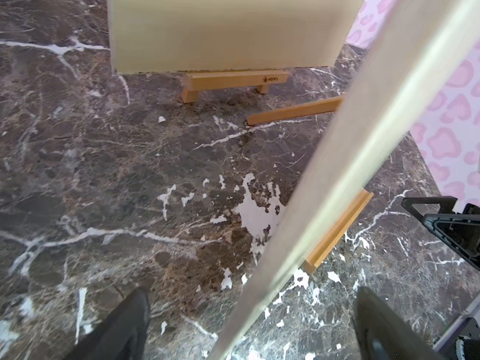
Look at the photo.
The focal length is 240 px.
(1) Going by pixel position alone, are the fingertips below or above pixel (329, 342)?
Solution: The fingertips appear above pixel (329, 342) in the image.
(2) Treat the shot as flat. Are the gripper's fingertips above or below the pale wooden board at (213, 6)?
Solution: In the shot, the gripper's fingertips are below the pale wooden board at (213, 6).
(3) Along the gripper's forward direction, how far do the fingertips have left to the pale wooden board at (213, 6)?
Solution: 10.8 in along the approach axis.
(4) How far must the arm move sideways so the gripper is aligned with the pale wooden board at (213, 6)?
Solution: 1.7 in to the left, approximately.
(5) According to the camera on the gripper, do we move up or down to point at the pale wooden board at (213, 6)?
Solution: Should be up.
